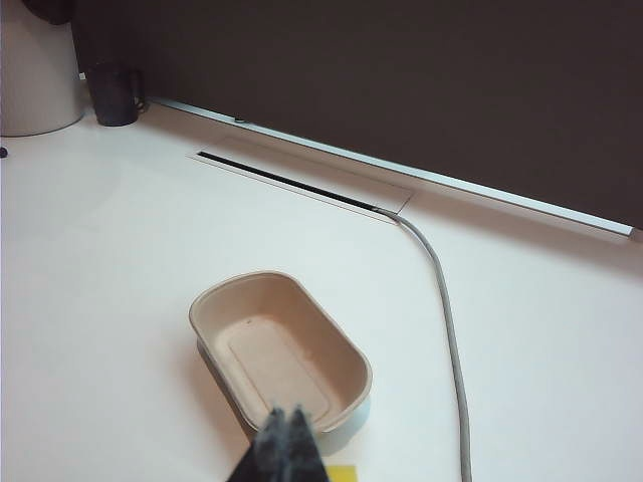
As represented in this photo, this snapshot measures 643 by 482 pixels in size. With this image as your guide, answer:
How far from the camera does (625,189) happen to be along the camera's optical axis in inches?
22.75

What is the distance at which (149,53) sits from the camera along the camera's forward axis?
0.882 meters

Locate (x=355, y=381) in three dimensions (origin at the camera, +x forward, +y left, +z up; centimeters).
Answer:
(38.9, -2.4, -12.0)

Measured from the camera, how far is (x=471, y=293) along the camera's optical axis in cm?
52.6

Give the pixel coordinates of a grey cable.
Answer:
(450,340)

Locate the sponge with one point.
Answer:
[343, 474]

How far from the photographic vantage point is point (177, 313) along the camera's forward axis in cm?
49.0

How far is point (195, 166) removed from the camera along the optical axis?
76.0 cm

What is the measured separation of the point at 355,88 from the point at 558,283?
39.5 centimetres

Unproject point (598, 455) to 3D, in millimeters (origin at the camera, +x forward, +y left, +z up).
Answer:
(374, -222, -177)

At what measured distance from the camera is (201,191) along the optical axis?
697mm

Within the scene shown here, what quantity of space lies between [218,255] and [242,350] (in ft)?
0.530

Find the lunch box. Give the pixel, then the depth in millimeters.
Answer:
[280,342], 459 millimeters

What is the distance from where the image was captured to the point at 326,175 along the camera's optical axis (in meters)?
0.747

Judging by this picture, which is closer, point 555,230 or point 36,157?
point 555,230

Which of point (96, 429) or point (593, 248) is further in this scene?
point (593, 248)

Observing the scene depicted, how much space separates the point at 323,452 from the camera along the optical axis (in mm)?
370

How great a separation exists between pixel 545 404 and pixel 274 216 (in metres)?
0.399

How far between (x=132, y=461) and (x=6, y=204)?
18.90 inches

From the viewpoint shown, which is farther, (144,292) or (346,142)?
(346,142)
